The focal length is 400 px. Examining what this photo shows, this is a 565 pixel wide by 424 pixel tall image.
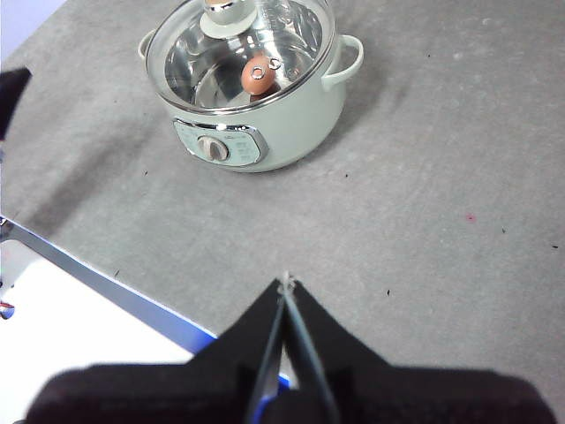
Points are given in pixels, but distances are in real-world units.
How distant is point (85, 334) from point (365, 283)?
0.34m

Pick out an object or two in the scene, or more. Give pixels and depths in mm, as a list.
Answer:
- egg (257,74): 525 mm

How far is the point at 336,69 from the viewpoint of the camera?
18.35 inches

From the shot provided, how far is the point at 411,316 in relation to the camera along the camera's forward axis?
426mm

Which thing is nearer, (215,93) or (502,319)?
(502,319)

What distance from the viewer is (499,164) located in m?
0.49

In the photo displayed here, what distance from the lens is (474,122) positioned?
1.716 ft

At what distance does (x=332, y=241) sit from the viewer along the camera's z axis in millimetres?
485

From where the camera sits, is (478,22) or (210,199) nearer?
(210,199)

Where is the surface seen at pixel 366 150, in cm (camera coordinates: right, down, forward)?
(10.4, -8.1, 53.7)

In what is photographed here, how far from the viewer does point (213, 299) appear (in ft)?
1.57

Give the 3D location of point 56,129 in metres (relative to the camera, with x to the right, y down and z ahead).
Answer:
(-0.392, -0.137, 0.674)

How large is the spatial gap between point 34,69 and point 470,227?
81.6 centimetres

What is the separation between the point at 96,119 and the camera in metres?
0.67

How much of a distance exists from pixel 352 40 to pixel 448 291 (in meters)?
0.30

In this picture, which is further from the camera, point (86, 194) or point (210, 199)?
point (86, 194)

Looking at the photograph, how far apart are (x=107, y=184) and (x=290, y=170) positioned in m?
0.28

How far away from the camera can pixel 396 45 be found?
61.5cm
